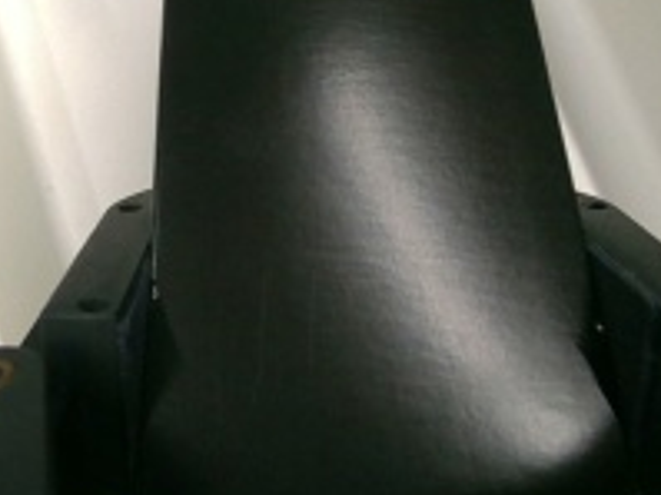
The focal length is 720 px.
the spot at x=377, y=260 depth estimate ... 9 cm
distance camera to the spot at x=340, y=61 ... 9 cm
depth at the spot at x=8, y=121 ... 20 cm
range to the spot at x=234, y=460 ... 8 cm
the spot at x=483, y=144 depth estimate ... 9 cm
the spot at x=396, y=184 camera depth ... 9 cm
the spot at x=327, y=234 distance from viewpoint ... 9 cm
